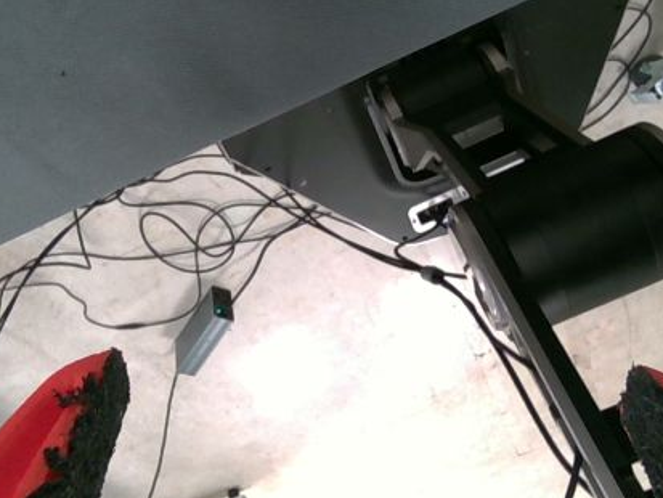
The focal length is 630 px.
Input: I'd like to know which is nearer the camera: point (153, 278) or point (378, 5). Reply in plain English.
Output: Between point (153, 278) and point (378, 5), the one that comes first in depth is point (378, 5).
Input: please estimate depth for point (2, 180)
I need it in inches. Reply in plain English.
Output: The range from the camera to point (2, 180) is 7.6 inches.
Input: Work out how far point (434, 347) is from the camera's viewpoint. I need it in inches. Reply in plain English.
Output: The scene depth at point (434, 347) is 67.1 inches.
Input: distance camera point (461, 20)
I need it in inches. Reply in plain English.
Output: The range from the camera to point (461, 20) is 7.5 inches.
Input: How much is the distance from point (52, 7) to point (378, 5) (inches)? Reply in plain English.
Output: The Euclidean distance from point (52, 7) to point (378, 5) measures 3.6 inches.
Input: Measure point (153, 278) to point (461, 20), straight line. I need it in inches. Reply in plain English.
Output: The segment joining point (153, 278) and point (461, 20) has a length of 50.0 inches.
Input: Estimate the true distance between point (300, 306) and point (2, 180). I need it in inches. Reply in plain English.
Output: Taking depth into account, point (300, 306) and point (2, 180) are 52.2 inches apart.
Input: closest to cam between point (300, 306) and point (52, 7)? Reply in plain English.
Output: Of point (52, 7) and point (300, 306), the one nearer the lens is point (52, 7).
